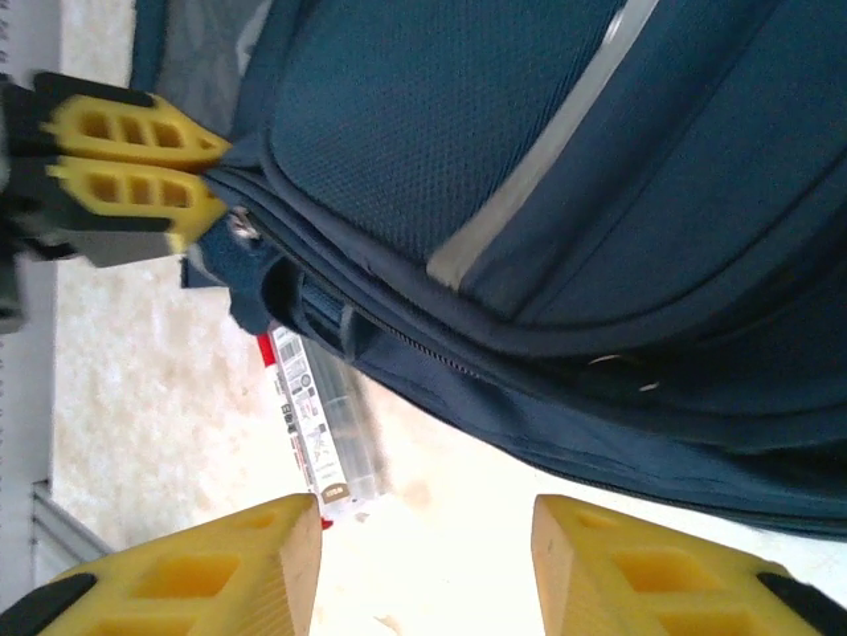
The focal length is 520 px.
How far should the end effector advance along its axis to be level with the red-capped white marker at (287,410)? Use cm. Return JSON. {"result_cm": 19.7}
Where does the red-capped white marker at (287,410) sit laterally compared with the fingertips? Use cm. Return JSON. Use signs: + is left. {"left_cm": 8.3}
